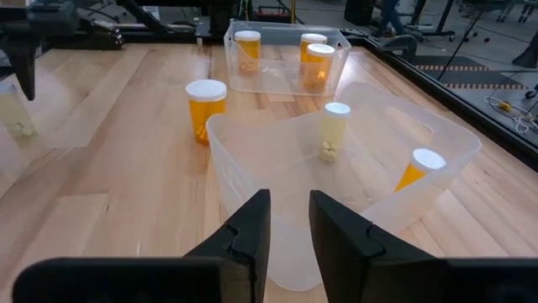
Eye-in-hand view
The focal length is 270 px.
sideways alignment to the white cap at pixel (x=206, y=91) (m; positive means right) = -0.077
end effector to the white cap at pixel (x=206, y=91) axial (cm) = 21.0
